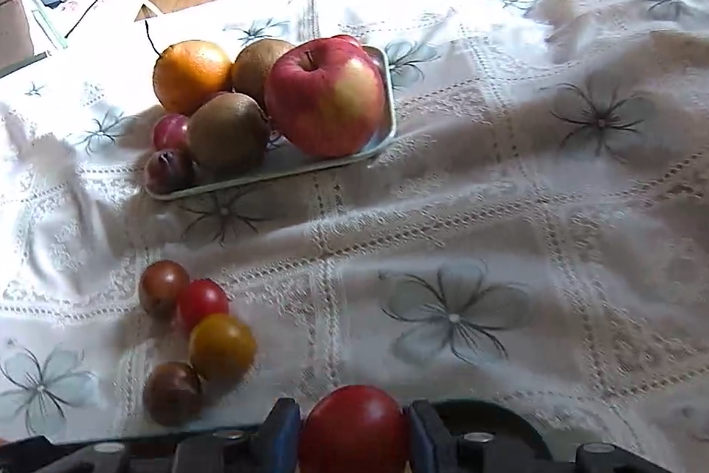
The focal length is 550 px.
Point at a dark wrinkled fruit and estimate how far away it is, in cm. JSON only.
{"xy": [173, 395], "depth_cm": 28.0}
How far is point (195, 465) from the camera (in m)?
0.083
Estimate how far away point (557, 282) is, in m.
0.280
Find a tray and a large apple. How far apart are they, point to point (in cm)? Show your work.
Tray: at (283, 161), depth ~ 37.4 cm
Large apple: at (324, 88), depth ~ 31.2 cm
Gap in the image plane ~ 4.5 cm
Depth gap = 37.4 - 31.2 = 6.2 cm
Distance = sqrt(gap in the image plane**2 + depth gap**2) = sqrt(4.5**2 + 6.2**2) = 7.7 cm
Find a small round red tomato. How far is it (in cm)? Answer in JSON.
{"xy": [353, 441], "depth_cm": 12.3}
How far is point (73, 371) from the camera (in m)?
0.324
